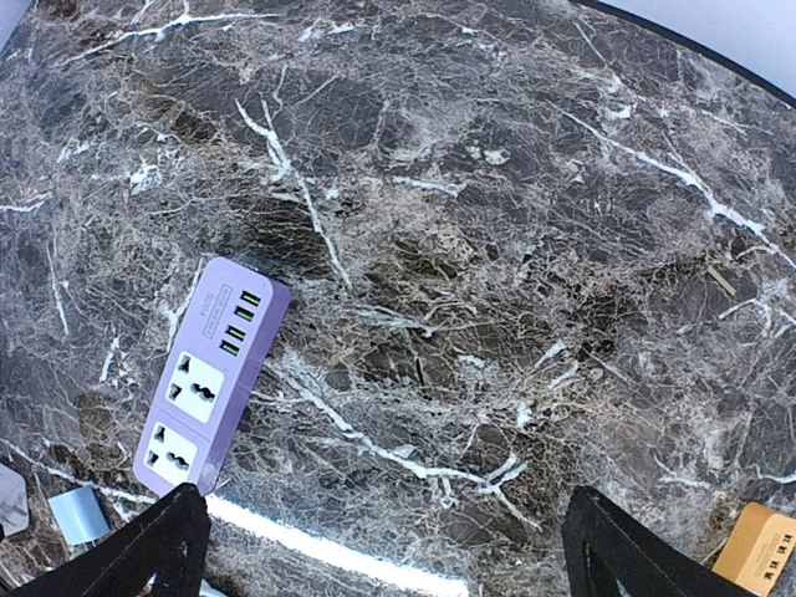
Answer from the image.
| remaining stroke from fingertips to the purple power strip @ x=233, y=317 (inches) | 5.7 |
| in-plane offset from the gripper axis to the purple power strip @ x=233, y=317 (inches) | 3.5 left and 0.9 down |
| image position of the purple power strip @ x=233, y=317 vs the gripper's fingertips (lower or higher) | higher |
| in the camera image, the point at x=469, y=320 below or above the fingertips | above |
